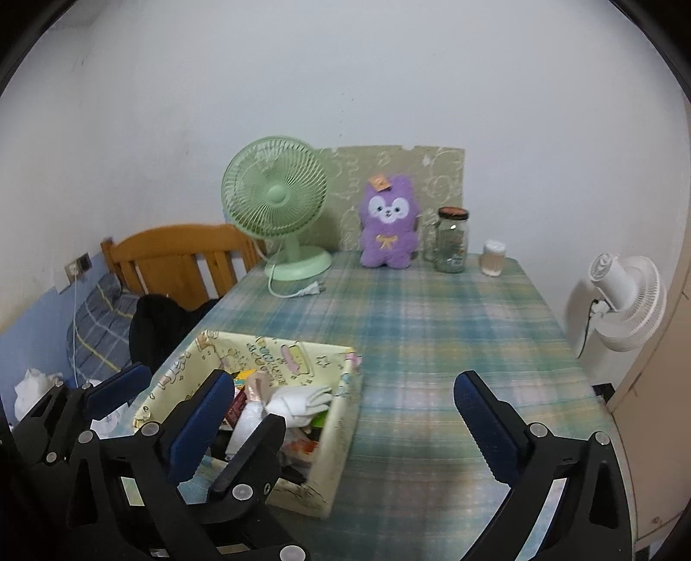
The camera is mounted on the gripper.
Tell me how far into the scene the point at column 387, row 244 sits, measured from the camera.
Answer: 23.1in
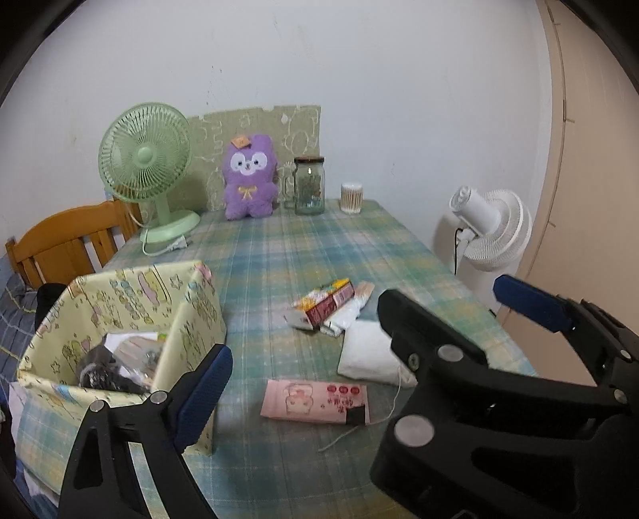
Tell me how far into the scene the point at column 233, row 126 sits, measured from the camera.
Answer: 20.8in
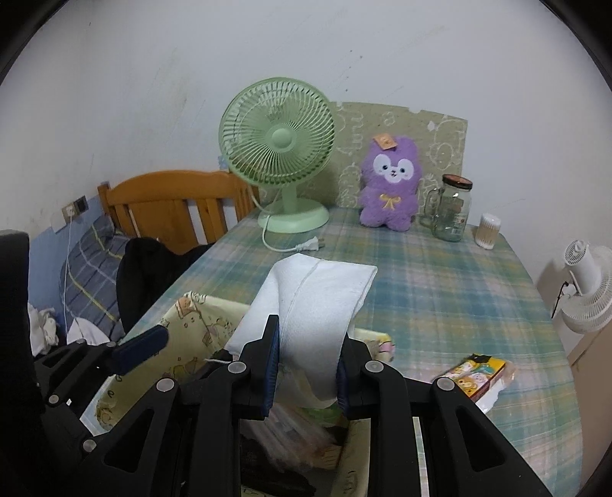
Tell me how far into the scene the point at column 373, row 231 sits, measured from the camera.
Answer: 19.9in
